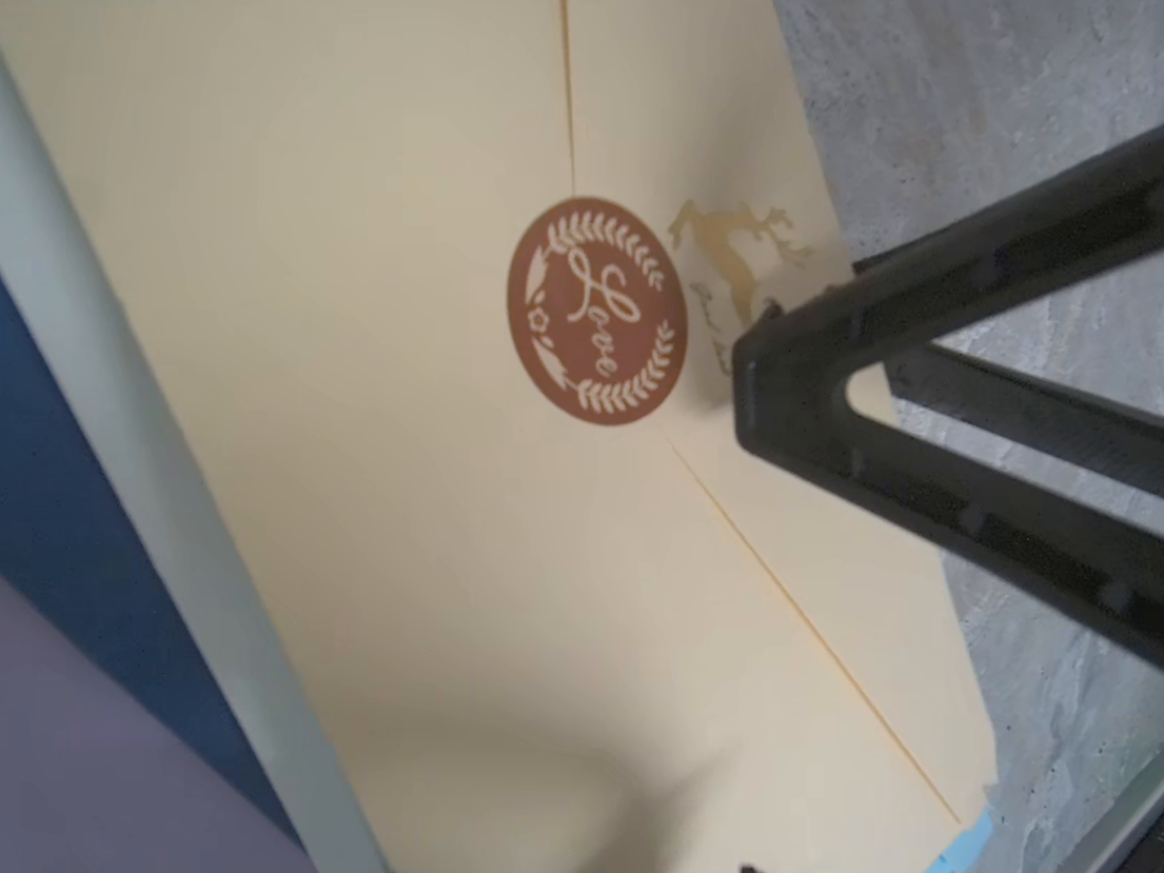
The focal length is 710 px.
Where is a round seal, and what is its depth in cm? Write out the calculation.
Position in the image: (594, 288)
Opposite edges: (546, 212), (647, 414)
Size in the image = √((647 - 546)² + (414 - 212)²) = 226 px
Actual size ≈ 3.2 cm
Depth = focal length × actual size / size in the image = 710 × 3.2 / 226 = 10.1 cm
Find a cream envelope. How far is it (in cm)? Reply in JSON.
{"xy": [341, 51], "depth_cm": 8.5}
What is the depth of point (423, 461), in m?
0.10
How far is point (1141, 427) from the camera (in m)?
0.10
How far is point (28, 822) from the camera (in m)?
0.09
